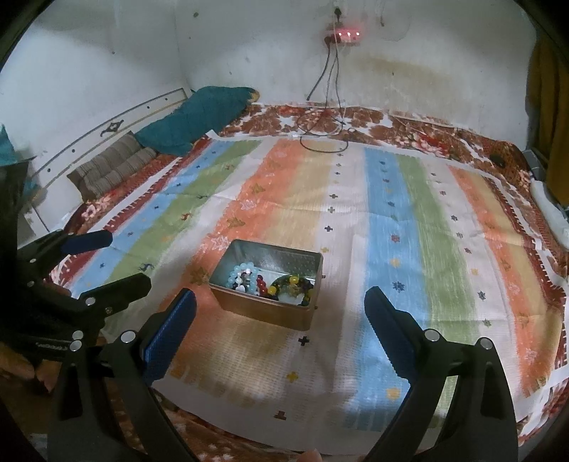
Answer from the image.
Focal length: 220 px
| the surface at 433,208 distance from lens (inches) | 17.9 |
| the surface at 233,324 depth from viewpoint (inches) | 11.5 |
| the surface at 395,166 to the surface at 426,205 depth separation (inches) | 5.7 |
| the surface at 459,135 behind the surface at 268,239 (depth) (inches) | 11.7 |
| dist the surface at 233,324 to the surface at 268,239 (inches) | 7.0 |
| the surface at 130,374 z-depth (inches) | 1.9 |
